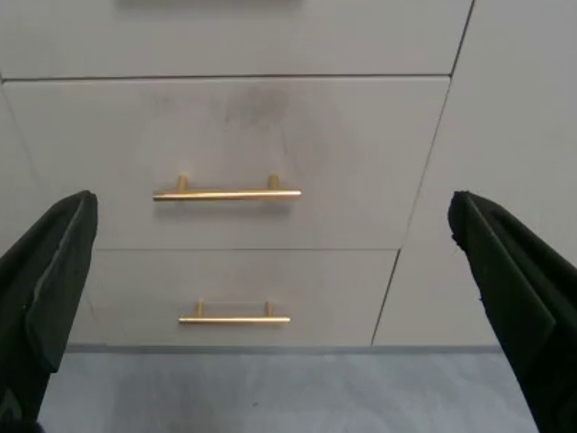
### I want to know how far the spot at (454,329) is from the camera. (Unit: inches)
The depth is 29.6 inches.

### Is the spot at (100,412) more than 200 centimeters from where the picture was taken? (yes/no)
No

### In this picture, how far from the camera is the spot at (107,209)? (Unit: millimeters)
514 millimeters.

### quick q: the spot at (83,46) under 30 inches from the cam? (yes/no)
Yes

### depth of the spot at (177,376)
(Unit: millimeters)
Maybe 719 millimeters.

